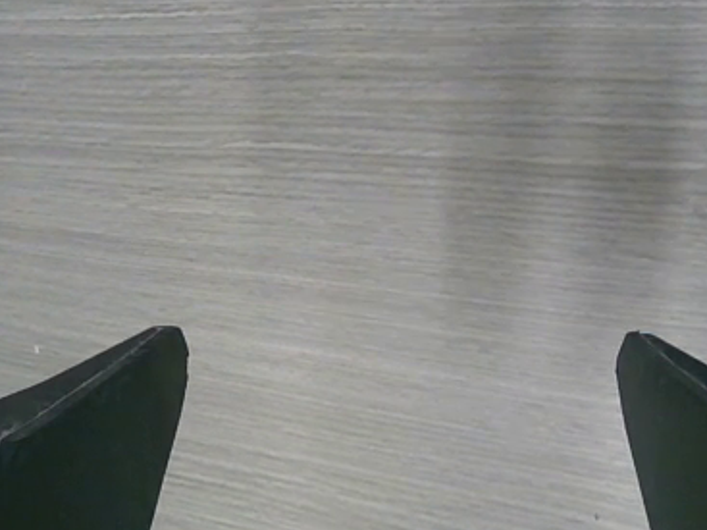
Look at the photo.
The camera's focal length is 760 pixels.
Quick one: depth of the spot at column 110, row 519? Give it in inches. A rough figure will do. approximately 5 in
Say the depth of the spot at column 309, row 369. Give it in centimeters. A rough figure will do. approximately 31 cm
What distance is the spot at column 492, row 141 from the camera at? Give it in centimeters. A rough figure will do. approximately 27 cm
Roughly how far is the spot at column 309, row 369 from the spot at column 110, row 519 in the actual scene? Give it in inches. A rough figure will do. approximately 8 in
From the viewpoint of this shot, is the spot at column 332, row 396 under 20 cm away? nope
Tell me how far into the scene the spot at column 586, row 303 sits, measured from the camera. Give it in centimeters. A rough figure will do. approximately 26 cm
